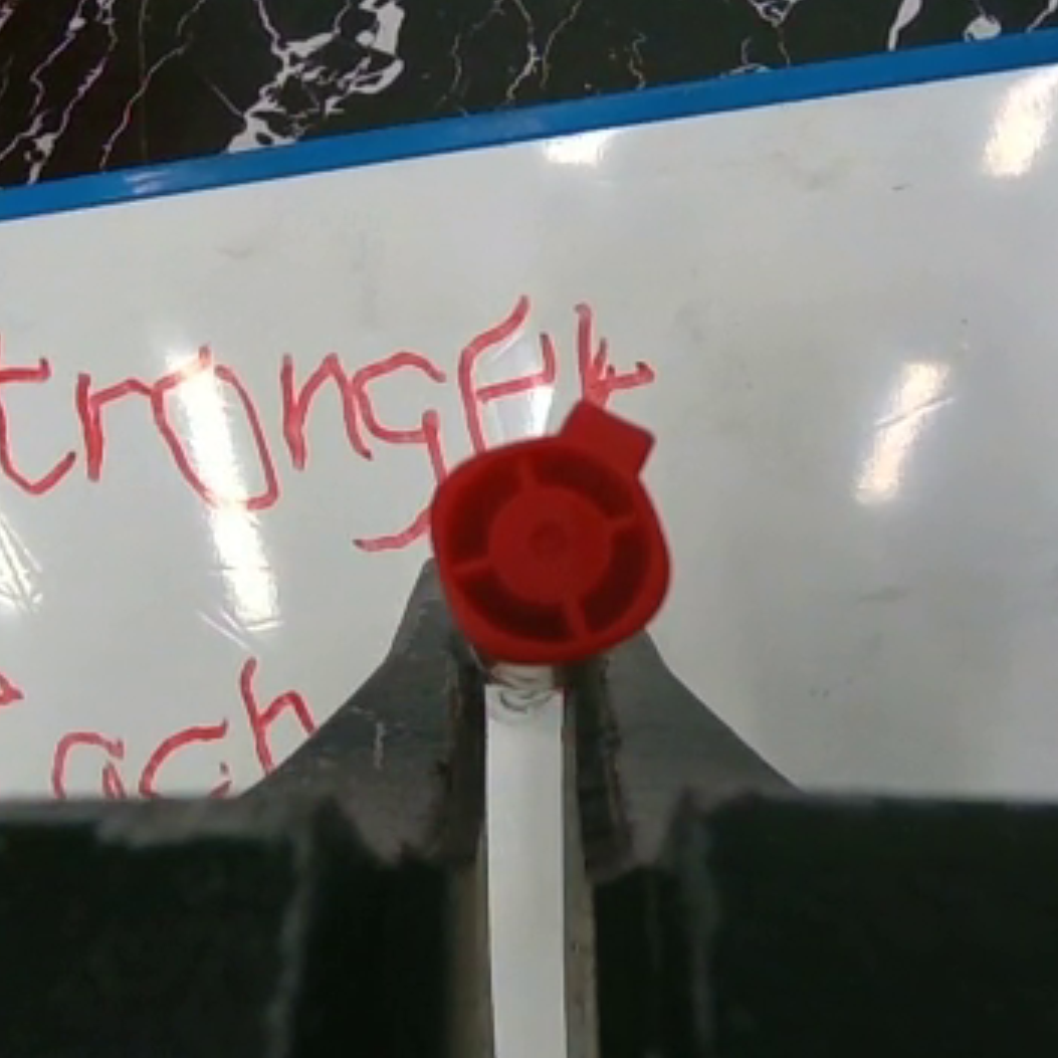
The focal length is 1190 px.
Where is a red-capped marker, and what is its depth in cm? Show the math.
Position in the image: (553, 556)
Opposite edges: (535, 442), (566, 663)
Apparent span = sqrt((566 - 535)^2 + (663 - 442)^2) = 223 px
True span ≈ 1.5 cm
Depth = focal length * true span / apparent span = 1190 * 1.5 / 223 = 8.0 cm
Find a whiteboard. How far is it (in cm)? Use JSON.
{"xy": [119, 429], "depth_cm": 22.7}
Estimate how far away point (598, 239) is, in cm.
20.8
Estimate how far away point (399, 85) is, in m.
0.439
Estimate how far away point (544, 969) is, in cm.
22.8
